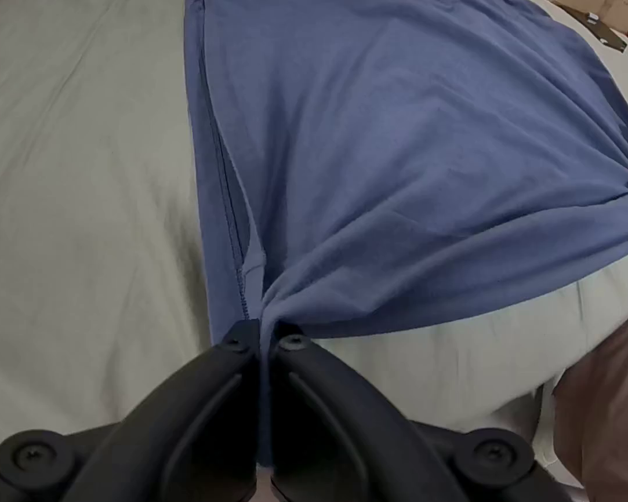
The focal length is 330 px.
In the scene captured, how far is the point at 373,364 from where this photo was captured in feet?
0.589

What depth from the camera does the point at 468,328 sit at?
0.192m

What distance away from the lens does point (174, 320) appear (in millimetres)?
176

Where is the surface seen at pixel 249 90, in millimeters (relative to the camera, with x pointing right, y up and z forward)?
(-50, 129, 241)

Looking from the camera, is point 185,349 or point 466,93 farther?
point 466,93

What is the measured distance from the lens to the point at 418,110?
0.811 ft

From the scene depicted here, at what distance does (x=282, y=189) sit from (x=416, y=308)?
0.111 metres

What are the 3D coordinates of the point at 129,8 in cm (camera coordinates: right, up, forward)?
(-23.0, 30.5, 29.4)

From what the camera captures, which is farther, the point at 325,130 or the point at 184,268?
the point at 325,130

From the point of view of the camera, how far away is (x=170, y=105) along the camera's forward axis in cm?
23.3

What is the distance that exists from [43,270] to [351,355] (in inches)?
7.98

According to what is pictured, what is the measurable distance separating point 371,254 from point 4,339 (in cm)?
24.5

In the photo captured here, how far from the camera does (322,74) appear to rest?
10.09 inches

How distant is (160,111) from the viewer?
0.755 ft

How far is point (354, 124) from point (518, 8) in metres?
0.452

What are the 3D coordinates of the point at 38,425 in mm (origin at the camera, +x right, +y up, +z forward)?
(-157, -119, 137)

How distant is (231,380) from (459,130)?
0.254 metres

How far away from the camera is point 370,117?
0.793 feet

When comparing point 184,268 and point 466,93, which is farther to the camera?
point 466,93

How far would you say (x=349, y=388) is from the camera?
76mm

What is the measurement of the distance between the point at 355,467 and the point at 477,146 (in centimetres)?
25.5
